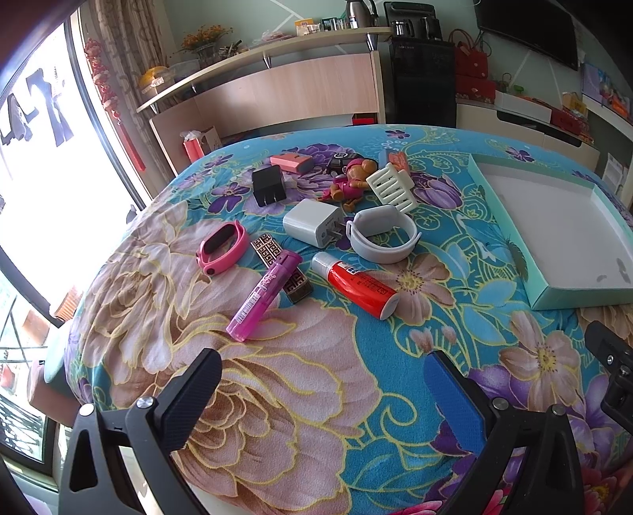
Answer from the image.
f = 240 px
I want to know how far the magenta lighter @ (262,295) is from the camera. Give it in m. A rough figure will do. about 0.18 metres
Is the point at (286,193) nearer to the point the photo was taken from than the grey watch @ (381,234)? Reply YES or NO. NO
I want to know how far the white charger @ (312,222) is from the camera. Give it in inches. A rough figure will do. about 8 inches
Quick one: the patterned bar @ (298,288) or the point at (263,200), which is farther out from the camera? the point at (263,200)
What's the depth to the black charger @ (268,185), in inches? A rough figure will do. about 11 inches
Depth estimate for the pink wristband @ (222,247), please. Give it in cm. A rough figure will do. about 25 centimetres
